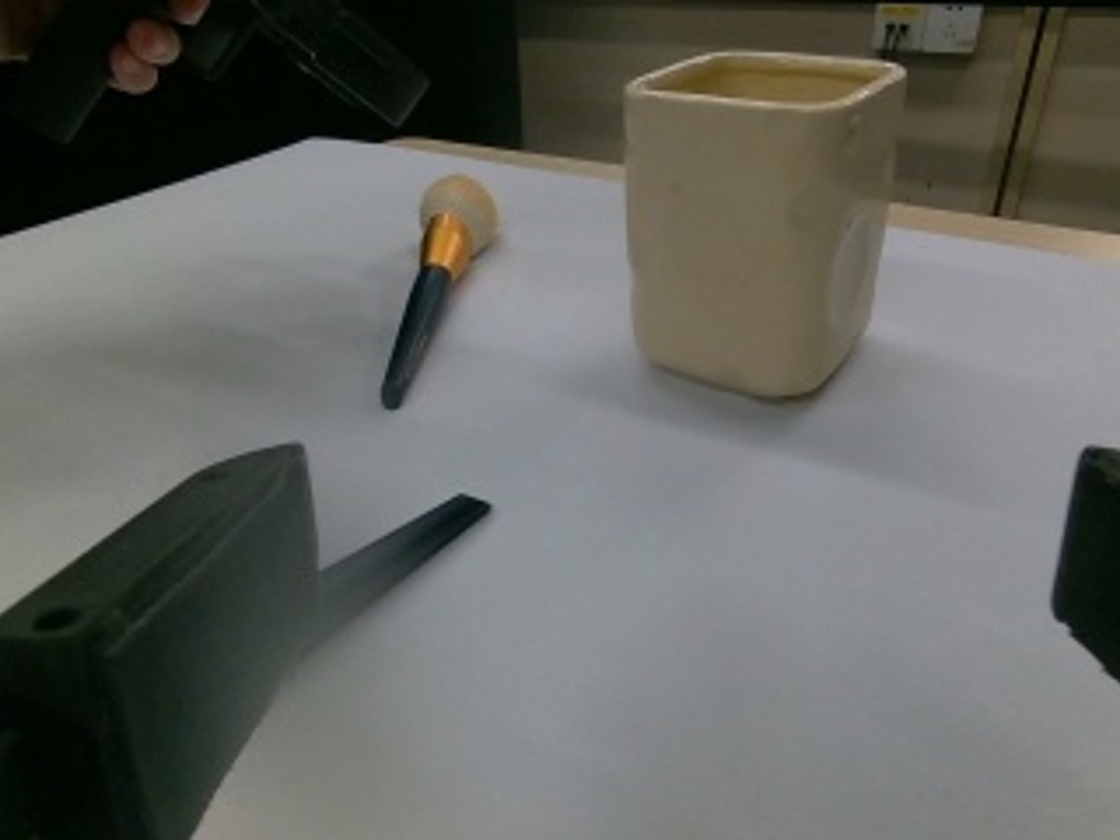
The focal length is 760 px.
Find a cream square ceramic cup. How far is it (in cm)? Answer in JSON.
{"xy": [761, 131], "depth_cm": 23.0}
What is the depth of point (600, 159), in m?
1.755
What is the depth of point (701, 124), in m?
0.241
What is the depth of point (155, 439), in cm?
29.1
